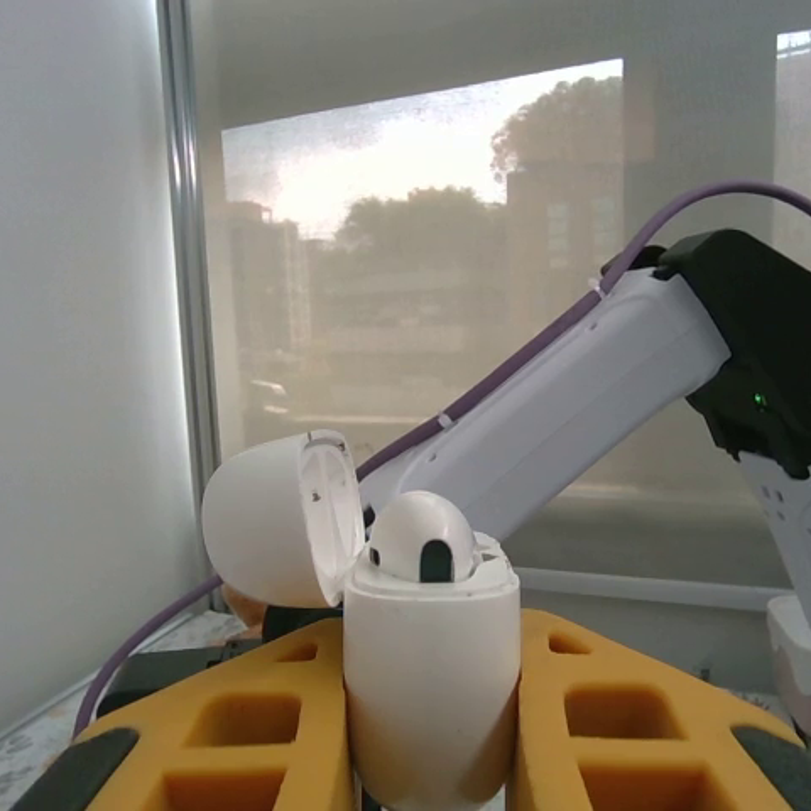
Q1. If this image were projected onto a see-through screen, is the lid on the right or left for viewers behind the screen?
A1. Right

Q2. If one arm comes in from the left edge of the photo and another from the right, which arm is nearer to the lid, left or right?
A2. Left

